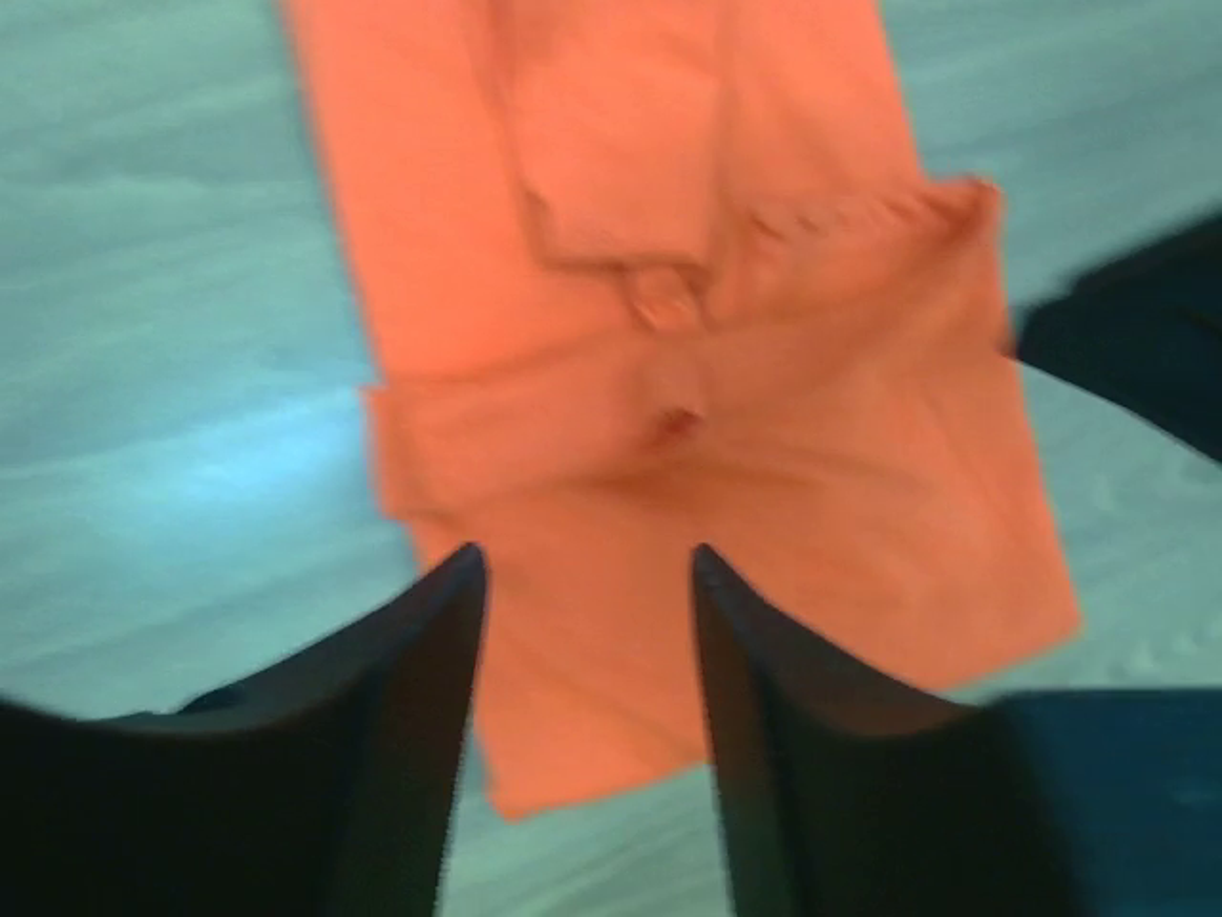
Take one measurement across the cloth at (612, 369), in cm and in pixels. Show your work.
Real size ≈ 22.6 cm
Edge pixels: (369, 415), (1001, 296)
Size in the image = √((1001 - 369)² + (415 - 296)²) = 643 px
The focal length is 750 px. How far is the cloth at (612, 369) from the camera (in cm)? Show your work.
Depth = focal length × real size / size in the image = 750 × 22.6 / 643 = 26.4 cm
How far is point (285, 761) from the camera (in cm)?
5.9
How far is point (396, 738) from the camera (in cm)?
8.8
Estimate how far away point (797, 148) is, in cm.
25.7
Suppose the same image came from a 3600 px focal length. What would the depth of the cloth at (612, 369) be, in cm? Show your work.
Depth = focal length × real size / size in the image = 3600 × 22.6 / 643 = 126.5 cm
